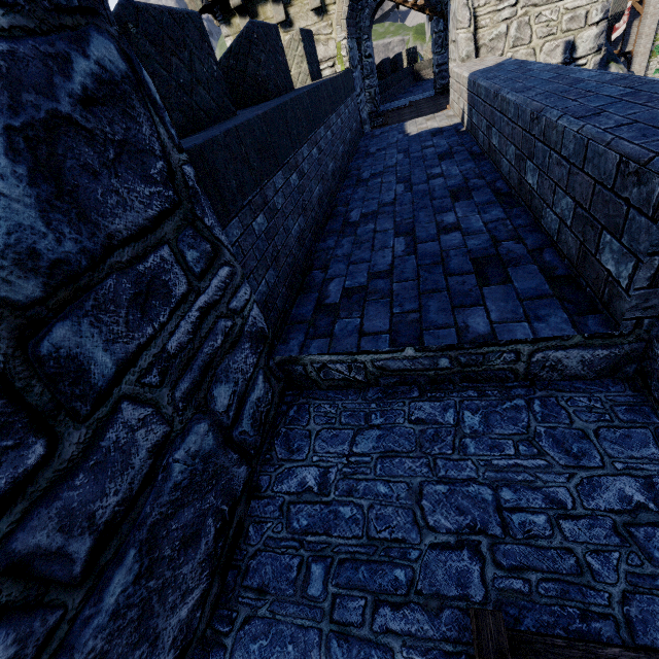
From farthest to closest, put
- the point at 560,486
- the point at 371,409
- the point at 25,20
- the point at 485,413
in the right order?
1. the point at 371,409
2. the point at 485,413
3. the point at 560,486
4. the point at 25,20

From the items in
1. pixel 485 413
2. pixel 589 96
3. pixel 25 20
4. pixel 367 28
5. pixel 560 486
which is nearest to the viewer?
pixel 25 20

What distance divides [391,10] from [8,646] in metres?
107

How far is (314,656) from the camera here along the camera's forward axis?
1.74 m

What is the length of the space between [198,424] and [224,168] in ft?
6.36

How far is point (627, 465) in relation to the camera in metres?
2.03

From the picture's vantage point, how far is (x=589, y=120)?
8.33ft

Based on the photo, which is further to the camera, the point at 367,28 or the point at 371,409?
the point at 367,28

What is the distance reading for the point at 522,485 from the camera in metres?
2.09

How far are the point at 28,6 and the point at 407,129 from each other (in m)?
9.68

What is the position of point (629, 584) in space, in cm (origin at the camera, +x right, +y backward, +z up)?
(150, -164, -127)

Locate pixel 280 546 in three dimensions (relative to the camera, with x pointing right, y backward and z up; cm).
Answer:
(-33, -219, -144)

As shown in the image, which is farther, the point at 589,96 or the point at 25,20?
the point at 589,96

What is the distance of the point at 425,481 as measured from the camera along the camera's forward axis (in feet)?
7.43

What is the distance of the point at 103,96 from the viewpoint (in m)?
1.57

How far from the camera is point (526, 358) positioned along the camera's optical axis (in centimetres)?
250

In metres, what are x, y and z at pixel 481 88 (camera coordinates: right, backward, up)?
(2.57, -5.57, 4.08)

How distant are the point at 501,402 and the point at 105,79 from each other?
3.15m

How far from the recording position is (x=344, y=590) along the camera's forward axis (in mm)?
1924

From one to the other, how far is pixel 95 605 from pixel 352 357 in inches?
81.1

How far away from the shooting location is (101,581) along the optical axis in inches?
53.3

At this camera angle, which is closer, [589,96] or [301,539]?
[301,539]

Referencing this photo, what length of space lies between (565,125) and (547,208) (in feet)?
2.44
